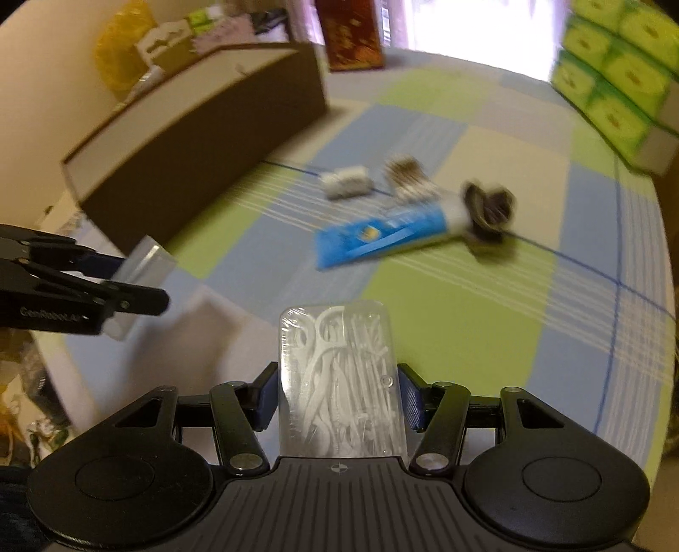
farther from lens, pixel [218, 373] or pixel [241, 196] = pixel [241, 196]
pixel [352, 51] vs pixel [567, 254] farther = pixel [352, 51]
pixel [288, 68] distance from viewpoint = 31.7 cm
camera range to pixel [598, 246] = 24.2 cm
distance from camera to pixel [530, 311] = 22.9 cm
